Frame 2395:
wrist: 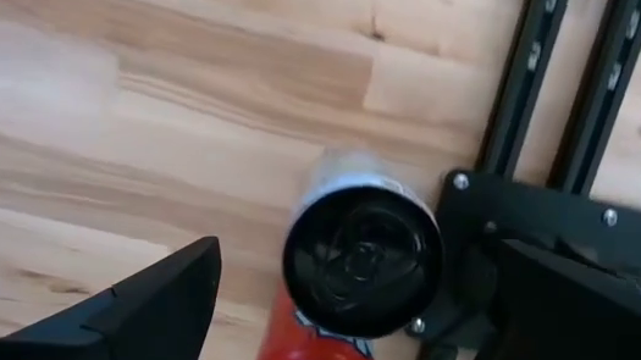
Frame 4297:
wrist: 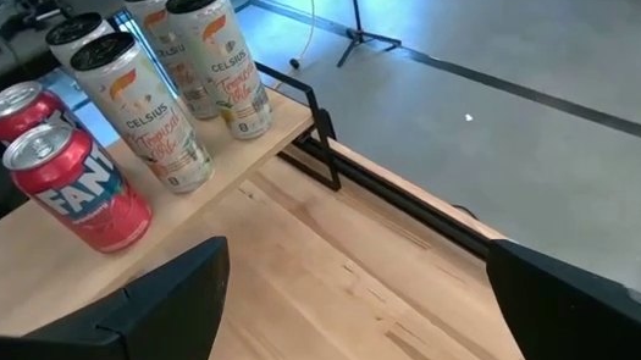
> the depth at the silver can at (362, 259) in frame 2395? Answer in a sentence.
The range from the camera to the silver can at (362, 259) in frame 2395 is 0.132 m.
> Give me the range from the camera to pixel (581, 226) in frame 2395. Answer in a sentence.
The camera depth at pixel (581, 226) in frame 2395 is 0.260 m.
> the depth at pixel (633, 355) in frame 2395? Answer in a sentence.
Relative to the camera, pixel (633, 355) in frame 2395 sits at a depth of 0.065 m.
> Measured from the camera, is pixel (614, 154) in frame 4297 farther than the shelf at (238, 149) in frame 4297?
Yes
